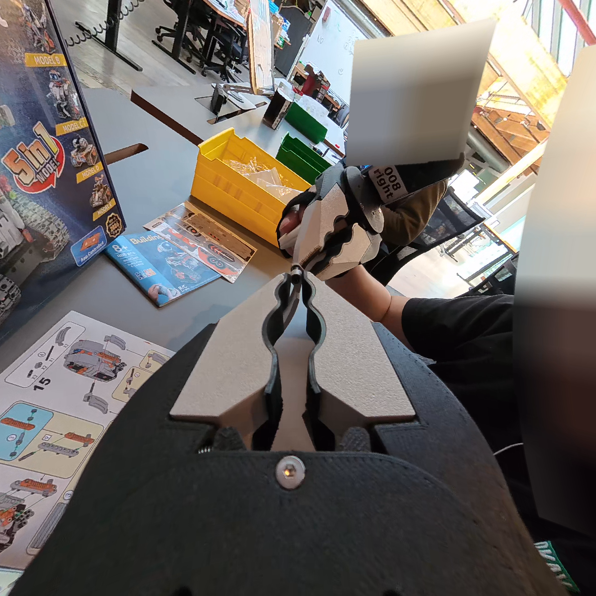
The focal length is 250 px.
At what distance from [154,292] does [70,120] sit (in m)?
0.19

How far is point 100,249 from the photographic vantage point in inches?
12.08

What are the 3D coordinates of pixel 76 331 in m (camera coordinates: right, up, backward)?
(-0.233, -0.036, -0.264)

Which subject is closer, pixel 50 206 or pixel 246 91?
pixel 50 206

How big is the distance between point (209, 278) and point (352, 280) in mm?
241

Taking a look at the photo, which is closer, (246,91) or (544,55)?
(246,91)

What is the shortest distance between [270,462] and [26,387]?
28.7 cm

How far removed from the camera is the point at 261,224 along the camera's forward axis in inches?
21.43

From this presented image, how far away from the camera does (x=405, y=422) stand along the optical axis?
0.06 m

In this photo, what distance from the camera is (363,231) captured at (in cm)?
23.5

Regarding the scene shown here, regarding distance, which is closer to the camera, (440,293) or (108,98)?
(108,98)

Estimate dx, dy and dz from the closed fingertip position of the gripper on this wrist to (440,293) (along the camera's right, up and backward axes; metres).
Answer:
(2.007, 0.049, -3.373)

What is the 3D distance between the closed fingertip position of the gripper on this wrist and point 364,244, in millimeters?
106

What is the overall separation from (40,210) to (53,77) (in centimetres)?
11.7

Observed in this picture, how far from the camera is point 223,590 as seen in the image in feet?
0.12

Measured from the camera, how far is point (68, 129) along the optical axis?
240mm

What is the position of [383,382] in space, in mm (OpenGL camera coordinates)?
(25, -25, -72)

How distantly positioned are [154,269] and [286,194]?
357 mm

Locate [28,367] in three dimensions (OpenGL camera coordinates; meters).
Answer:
(-0.244, -0.063, -0.227)

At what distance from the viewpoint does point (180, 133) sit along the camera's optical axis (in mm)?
719

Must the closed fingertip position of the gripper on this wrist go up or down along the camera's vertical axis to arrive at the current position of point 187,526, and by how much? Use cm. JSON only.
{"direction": "down", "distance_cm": 5.4}

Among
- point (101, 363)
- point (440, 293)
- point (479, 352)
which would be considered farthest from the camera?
point (440, 293)

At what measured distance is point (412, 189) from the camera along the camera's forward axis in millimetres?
243

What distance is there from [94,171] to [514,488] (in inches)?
22.52

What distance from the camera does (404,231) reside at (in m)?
1.07

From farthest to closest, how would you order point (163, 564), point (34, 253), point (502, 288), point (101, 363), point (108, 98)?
1. point (502, 288)
2. point (108, 98)
3. point (101, 363)
4. point (34, 253)
5. point (163, 564)

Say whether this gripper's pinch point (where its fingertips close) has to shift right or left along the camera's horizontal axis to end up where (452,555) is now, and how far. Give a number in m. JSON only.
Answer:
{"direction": "right", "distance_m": 0.025}
